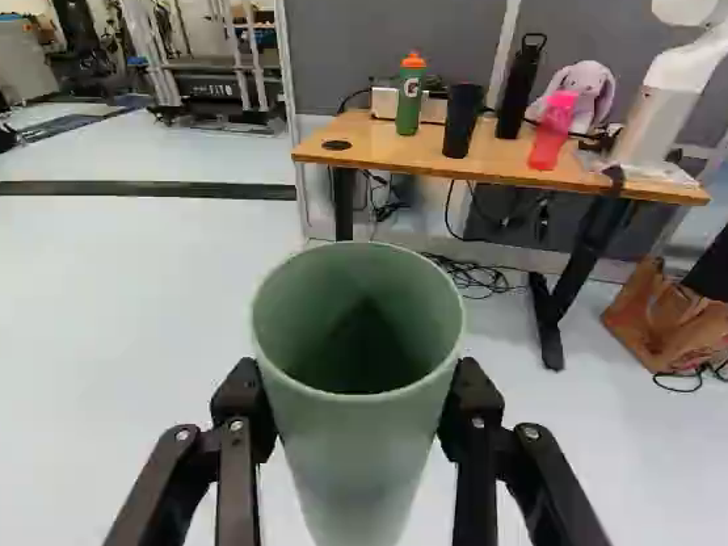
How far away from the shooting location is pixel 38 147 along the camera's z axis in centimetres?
310.7

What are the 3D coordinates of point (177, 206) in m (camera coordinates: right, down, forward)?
(-1.268, -0.449, 2.118)

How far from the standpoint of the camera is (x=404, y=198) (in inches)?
61.94

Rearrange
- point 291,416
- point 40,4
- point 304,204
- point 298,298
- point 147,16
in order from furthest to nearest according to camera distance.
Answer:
point 40,4 → point 147,16 → point 304,204 → point 298,298 → point 291,416

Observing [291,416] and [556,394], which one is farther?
[556,394]

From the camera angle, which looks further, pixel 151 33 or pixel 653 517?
pixel 151 33

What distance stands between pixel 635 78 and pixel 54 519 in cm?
222.4

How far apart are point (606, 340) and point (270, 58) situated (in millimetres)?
3946

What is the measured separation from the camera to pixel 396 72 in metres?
1.279

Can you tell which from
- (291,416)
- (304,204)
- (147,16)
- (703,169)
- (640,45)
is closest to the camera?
(291,416)

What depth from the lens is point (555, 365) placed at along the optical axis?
1.113 metres

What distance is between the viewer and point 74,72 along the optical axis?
4778 mm

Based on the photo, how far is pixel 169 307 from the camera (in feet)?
4.510

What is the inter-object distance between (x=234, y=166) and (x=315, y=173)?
141.6 cm

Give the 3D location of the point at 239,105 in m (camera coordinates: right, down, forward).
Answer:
(-1.320, -1.765, 3.349)

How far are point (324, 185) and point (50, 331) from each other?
1.382 metres

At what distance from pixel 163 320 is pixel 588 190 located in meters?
1.555

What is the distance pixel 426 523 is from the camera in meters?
0.761

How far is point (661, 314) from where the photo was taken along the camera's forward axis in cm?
109.2

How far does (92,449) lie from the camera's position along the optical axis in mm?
902

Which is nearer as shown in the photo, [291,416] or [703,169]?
[291,416]

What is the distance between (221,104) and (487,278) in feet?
11.023

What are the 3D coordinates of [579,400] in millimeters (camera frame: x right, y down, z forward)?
(724, 431, 1036)
